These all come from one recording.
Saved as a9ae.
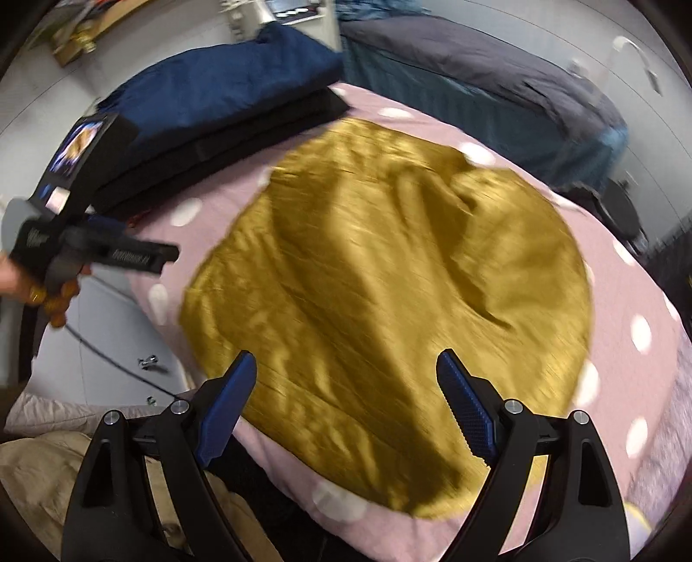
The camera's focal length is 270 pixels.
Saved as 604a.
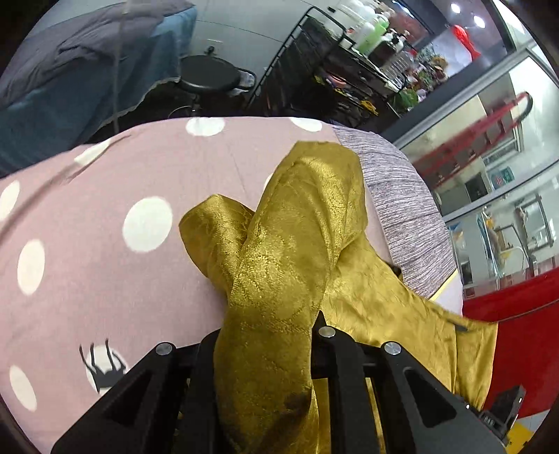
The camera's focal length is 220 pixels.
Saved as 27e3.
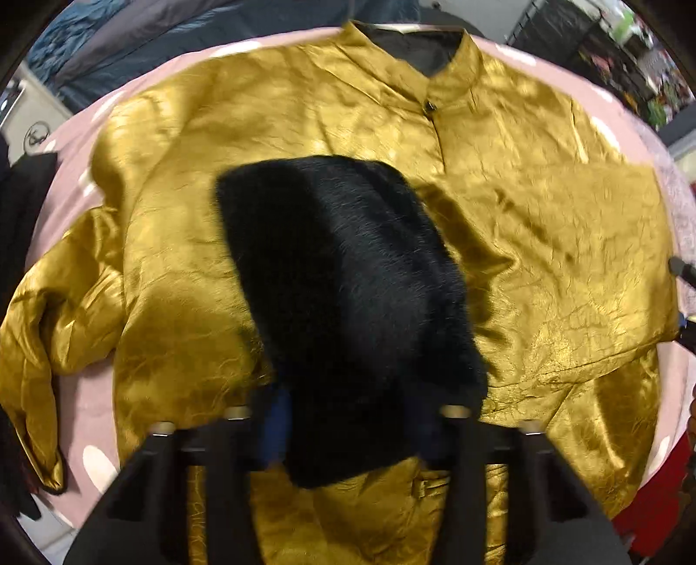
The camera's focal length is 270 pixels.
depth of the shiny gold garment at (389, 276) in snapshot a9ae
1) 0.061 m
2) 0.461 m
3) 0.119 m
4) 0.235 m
4
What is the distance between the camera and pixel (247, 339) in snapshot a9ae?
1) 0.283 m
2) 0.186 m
1
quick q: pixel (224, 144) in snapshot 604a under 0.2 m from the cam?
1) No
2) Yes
1
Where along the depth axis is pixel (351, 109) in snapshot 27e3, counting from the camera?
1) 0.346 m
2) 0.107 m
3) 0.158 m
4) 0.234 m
3
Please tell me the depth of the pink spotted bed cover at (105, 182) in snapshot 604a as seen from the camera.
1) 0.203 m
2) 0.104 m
1
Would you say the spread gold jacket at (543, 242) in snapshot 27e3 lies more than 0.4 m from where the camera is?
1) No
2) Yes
1
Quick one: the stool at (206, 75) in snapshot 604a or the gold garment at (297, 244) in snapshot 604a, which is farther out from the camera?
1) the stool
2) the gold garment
1
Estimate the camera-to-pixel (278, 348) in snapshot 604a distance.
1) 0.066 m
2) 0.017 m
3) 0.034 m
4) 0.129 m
1
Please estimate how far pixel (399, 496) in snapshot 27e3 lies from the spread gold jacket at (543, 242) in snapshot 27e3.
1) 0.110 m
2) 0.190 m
2
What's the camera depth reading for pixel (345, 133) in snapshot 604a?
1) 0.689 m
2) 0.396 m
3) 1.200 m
2
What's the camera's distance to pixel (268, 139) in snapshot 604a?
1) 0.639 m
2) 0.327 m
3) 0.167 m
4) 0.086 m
2
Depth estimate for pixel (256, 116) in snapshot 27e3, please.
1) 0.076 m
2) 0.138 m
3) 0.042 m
2
